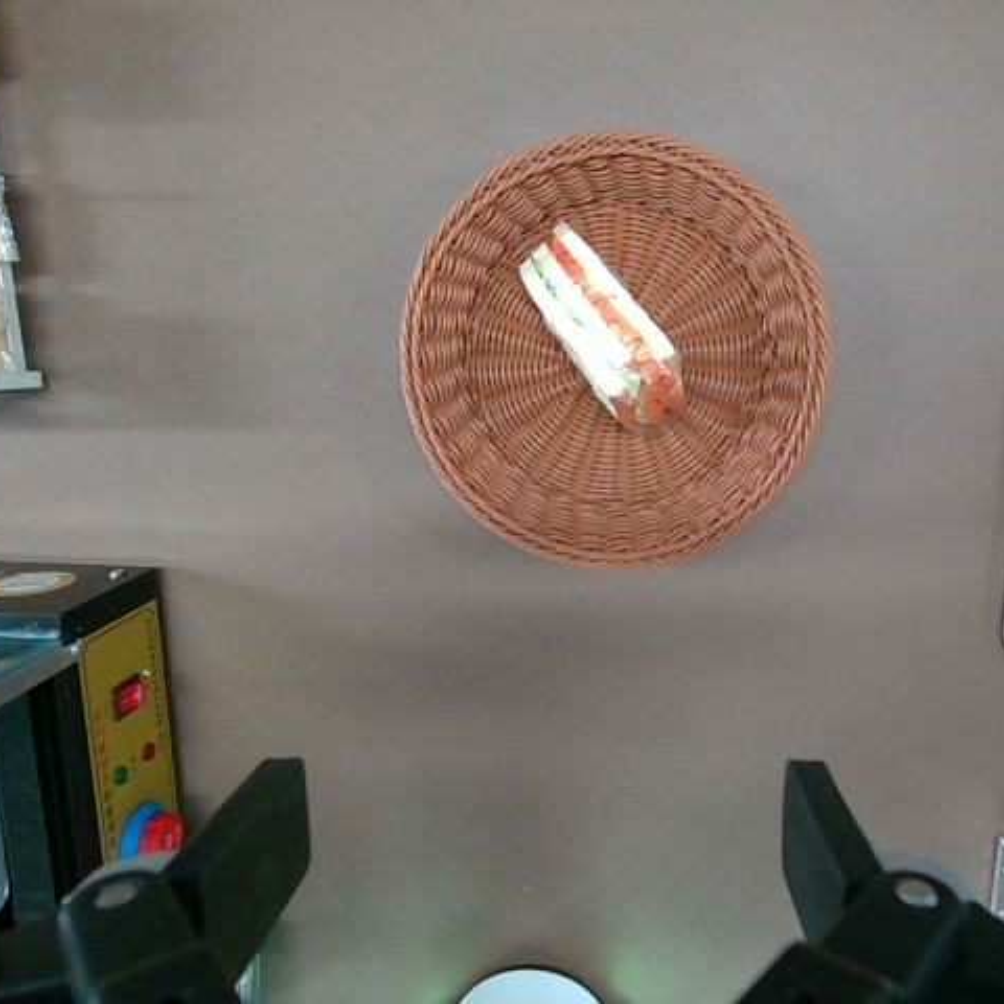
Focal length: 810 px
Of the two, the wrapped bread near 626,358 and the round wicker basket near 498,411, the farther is the round wicker basket.
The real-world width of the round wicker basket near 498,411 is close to 28.8 centimetres.
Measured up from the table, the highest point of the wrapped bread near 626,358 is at 12.6 centimetres.
